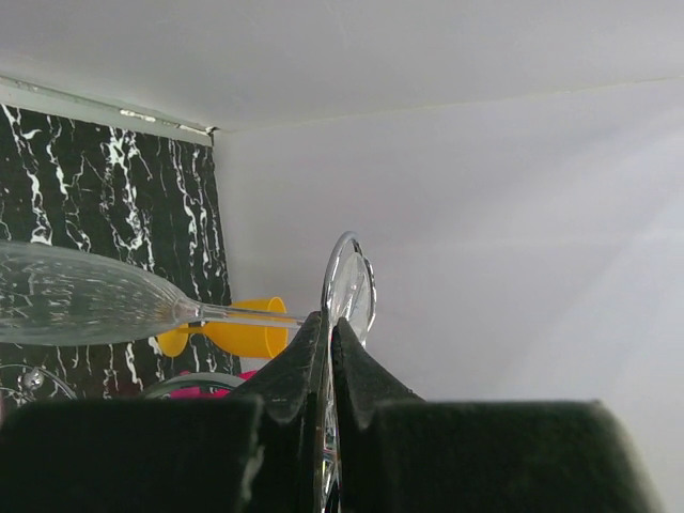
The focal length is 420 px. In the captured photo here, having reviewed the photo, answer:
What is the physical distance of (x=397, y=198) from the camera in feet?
2.490

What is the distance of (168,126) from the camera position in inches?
25.13

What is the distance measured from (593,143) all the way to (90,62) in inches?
28.20

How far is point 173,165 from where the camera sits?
648 mm

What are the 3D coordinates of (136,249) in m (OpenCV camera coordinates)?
(-0.262, -0.013, 0.552)

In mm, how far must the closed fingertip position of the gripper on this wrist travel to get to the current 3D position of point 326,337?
36

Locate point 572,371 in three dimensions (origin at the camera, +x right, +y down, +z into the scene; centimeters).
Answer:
(41.1, 19.3, 71.7)

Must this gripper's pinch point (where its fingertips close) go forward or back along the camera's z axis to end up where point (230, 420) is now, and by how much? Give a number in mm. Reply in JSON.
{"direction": "back", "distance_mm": 117}

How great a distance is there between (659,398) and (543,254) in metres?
0.305

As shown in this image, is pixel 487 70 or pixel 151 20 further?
pixel 487 70

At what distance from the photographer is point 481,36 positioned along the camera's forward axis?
0.451 metres

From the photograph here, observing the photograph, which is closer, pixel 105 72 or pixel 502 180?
pixel 105 72

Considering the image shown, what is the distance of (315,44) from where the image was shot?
439 millimetres

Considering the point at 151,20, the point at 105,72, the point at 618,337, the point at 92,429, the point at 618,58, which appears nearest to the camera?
the point at 92,429

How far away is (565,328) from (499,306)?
0.374 ft

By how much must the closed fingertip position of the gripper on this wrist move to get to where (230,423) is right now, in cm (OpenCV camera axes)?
(-0.6, -0.6, -11.7)

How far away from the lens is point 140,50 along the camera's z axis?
0.402m

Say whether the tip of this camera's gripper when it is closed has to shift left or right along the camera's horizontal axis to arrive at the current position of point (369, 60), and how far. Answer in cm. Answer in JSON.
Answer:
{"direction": "right", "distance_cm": 4.4}

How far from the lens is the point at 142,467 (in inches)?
1.17

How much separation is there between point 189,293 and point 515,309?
55.1 cm

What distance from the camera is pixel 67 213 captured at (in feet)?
1.479

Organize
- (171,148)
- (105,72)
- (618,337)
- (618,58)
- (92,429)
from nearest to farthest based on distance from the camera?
(92,429) → (105,72) → (618,58) → (171,148) → (618,337)

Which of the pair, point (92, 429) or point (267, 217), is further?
point (267, 217)

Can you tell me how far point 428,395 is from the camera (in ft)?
0.109

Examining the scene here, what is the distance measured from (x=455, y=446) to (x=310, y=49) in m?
0.490

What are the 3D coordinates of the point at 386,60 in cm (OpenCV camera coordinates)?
(6.3, -24.2, 50.7)

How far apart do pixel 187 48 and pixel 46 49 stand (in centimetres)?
12.1
